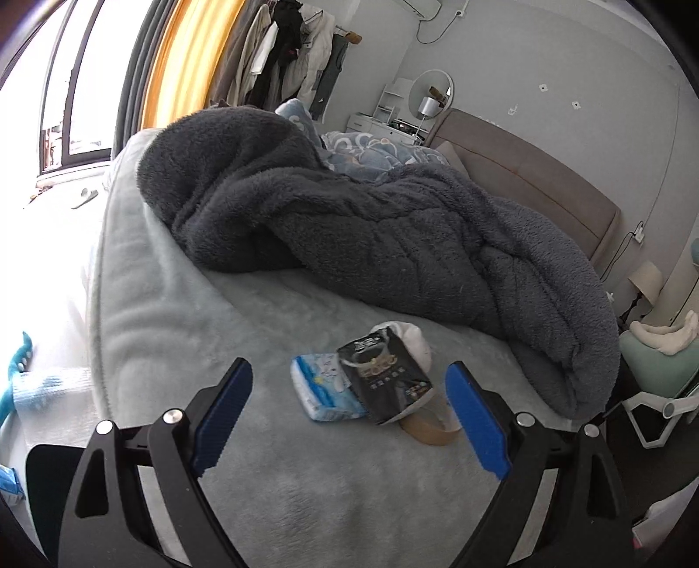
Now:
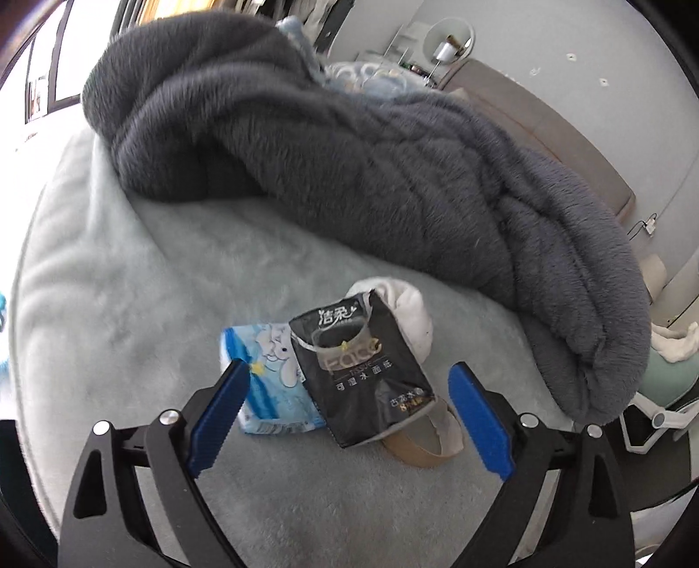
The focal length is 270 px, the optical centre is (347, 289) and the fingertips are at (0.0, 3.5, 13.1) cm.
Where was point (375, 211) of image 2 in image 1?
[383, 275]
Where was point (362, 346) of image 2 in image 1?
[384, 360]
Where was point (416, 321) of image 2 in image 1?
[418, 346]
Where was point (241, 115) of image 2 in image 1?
[289, 212]
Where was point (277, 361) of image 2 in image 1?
[330, 376]
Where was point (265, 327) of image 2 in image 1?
[320, 355]
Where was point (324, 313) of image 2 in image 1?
[358, 343]
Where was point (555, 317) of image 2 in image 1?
[533, 336]
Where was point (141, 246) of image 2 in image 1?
[222, 304]
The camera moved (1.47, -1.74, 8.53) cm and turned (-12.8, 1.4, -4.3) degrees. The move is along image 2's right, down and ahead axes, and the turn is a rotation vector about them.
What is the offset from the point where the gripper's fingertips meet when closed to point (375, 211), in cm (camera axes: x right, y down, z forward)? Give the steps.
In image 1: (383, 275)
Lens distortion: small
Corrected for the turn = (383, 275) rotated by (12.8, -1.4, 4.3) degrees = (381, 216)
Parallax in x = 381 − 375 = 6 px, too small to triangulate
Estimated depth ≈ 21.7 cm
Right of the camera ≈ 2.4 cm
Down from the camera ≈ -6.5 cm
From the fingertips = (right, down, depth) − fingertips = (2.4, -6.5, 21.7) − (0.0, 3.5, 13.1) = (2.4, -10.0, 8.6) cm
Between the fingers? no
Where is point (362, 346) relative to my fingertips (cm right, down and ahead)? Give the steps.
In image 1: (384, 360)
Lens distortion: small
Corrected for the turn = (384, 360) rotated by (12.8, -1.4, 4.3) degrees = (373, 300)
Parallax in y = 300 − 346 = -46 px
Pixels from centre = 300 − 289 = 11 px
Depth = (focal length × move down − pixels from centre × move ahead) ÷ parallax = (270 × (-1.74) − 11 × 8.53) ÷ (-46) = (-469.8 − 93.83) ÷ (-46) = -563.63 ÷ (-46) = 12.3 cm
Right of the camera = (x − centre x) × depth ÷ focal length = (362 − 347) × 12.3 ÷ 270 = 0.7 cm
Down from the camera = (y − centre y) × depth ÷ focal length = (346 − 289) × 12.3 ÷ 270 = 2.6 cm
From the fingertips = (right, down, depth) − fingertips = (0.7, 2.6, 12.3) − (0.0, 3.5, 13.1) = (0.7, -0.9, -0.8) cm
Between the fingers? maybe
